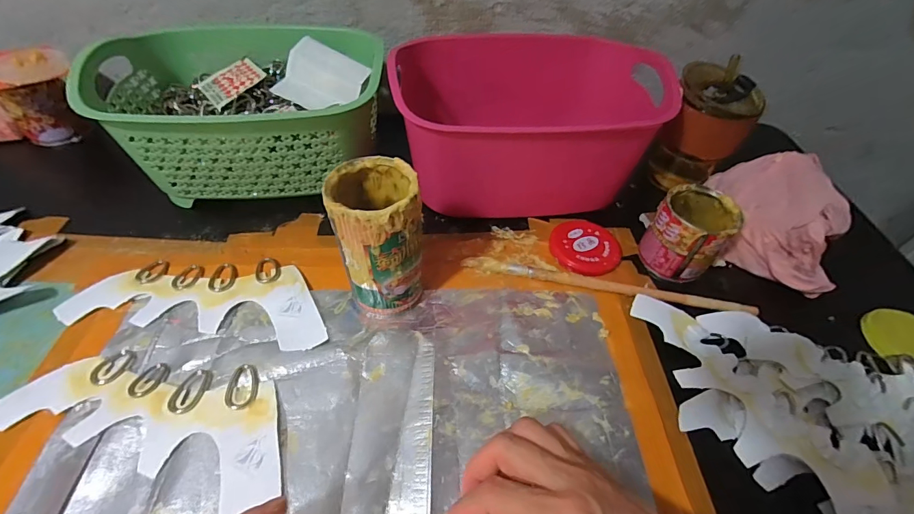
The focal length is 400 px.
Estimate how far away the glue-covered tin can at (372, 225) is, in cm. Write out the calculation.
Edges: (365, 156), (394, 314)
Real span ≈ 12.7 cm
Span in the image = sqrt((394 - 365)^2 + (314 - 156)^2) = 161 px
Distance = focal length * real span / span in the image = 400 * 12.7 / 161 = 31.6 cm
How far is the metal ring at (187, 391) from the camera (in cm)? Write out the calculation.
Edges: (207, 369), (173, 414)
Real span ≈ 4.0 cm
Span in the image = sqrt((207 - 173)^2 + (414 - 369)^2) = 56 px
Distance = focal length * real span / span in the image = 400 * 4.0 / 56 = 28.6 cm
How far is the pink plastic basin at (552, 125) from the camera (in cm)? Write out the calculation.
Edges: (391, 95), (681, 95)
Real span ≈ 31.6 cm
Span in the image = 681 - 391 = 290 px
Distance = focal length * real span / span in the image = 400 * 31.6 / 290 = 43.6 cm
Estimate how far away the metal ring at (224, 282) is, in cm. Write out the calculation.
Edges: (209, 278), (237, 278)
Real span ≈ 2.5 cm
Span in the image = 237 - 209 = 28 px
Distance = focal length * real span / span in the image = 400 * 2.5 / 28 = 35.7 cm
